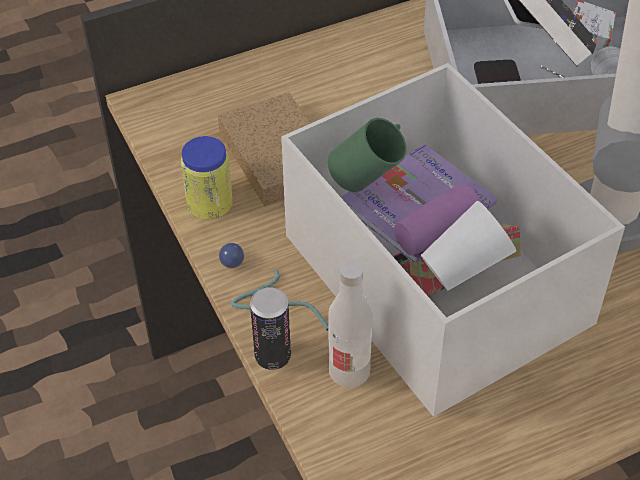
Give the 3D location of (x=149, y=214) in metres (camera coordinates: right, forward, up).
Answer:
(-0.347, 2.314, 0.052)

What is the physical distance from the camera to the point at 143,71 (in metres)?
2.045

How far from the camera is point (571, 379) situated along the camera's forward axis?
1635 millimetres

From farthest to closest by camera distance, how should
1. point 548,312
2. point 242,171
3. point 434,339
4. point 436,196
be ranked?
1. point 242,171
2. point 436,196
3. point 548,312
4. point 434,339

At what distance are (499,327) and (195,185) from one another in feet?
1.784

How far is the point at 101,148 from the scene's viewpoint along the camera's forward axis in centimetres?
313.0

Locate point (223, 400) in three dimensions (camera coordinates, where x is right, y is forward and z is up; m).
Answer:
(-0.220, 2.596, -0.367)

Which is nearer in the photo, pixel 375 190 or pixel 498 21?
pixel 375 190

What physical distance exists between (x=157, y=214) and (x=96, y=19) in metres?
0.518

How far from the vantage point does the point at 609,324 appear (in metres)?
1.698

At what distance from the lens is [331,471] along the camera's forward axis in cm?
154.2

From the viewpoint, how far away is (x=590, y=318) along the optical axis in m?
1.673

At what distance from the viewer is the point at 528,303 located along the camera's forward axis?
4.998ft

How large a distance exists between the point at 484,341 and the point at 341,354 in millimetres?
198

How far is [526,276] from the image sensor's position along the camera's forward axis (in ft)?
4.848

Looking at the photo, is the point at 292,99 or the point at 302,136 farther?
the point at 292,99

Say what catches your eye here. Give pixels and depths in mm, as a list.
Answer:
- can (270, 328): 1568 mm
- cup (468, 247): 1509 mm

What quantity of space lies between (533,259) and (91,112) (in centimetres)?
180.1
